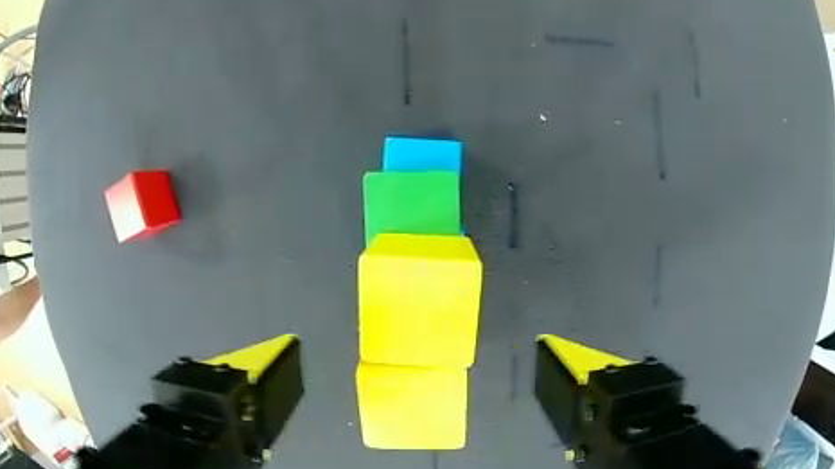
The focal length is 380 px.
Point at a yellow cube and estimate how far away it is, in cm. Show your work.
Position in the image: (417, 281)
Edge pixels: (360, 297), (478, 303)
Apparent size = sqrt((478 - 360)^2 + (303 - 297)^2) = 118 px
True size ≈ 2.9 cm
Depth = focal length * true size / apparent size = 380 * 2.9 / 118 = 9.3 cm
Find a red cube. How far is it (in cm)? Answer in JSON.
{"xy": [142, 202], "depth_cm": 15.0}
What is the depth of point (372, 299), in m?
0.090
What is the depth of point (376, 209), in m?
0.118
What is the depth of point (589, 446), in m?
0.064
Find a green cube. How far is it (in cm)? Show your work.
Position in the image: (406, 202)
Edge pixels: (365, 208), (458, 202)
Apparent size = sqrt((458 - 365)^2 + (208 - 202)^2) = 93 px
True size ≈ 2.9 cm
Depth = focal length * true size / apparent size = 380 * 2.9 / 93 = 11.8 cm
